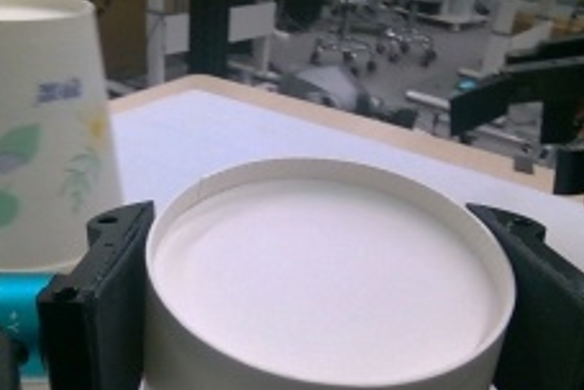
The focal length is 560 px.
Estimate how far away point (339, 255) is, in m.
0.09
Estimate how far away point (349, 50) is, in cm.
361.7
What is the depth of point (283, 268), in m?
0.09
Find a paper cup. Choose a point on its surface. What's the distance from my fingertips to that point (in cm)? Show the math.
Where the fingertips would meet: at (306, 274), depth ≈ 11.4 cm
Paper cup: at (331, 296), depth ≈ 8.3 cm
Forward = object depth - fingertip depth = 8.3 - 11.4 = -3.1 cm
Right of the fingertips ≈ 0.1 cm
Down from the fingertips ≈ 0.1 cm
Total distance = √(forward² + right² + down²) = √((-3.1)² + 0.1² + 0.1²) = 3.1 cm
